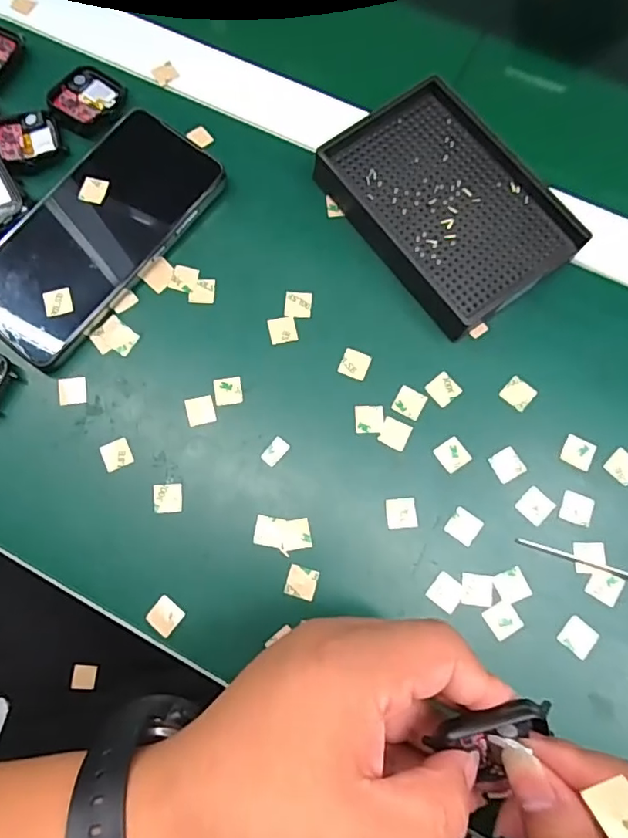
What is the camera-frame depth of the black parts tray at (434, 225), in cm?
31.9
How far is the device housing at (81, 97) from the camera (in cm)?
34.9
